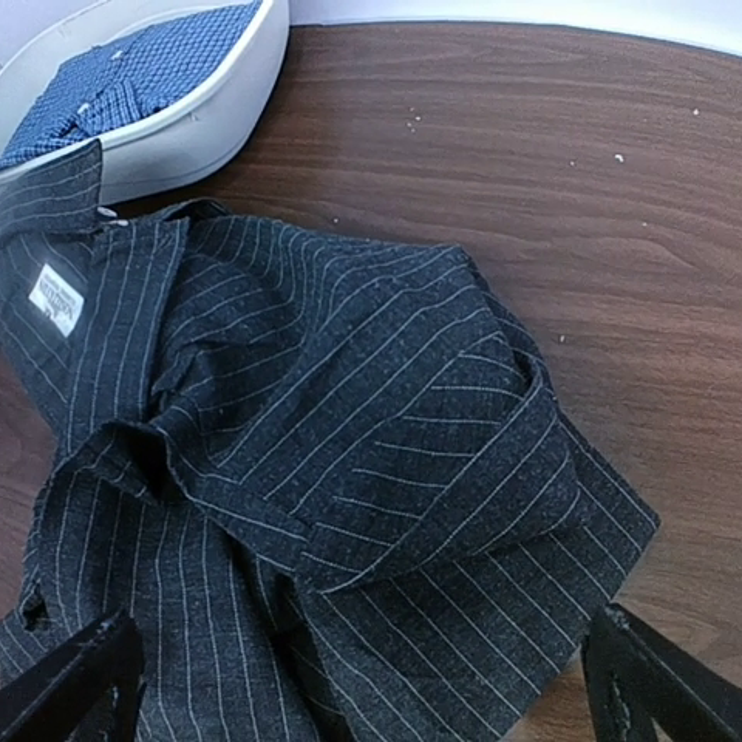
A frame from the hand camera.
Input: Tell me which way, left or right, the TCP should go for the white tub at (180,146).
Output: left
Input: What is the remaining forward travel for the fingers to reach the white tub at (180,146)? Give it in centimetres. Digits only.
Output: 26.9
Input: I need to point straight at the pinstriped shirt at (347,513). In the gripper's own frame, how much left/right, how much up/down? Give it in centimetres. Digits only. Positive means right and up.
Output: (-0.5, -2.6)
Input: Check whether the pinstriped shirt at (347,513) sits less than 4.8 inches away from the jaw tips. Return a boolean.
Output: True
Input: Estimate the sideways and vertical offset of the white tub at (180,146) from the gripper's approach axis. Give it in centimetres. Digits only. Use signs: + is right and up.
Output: (-11.5, 9.6)
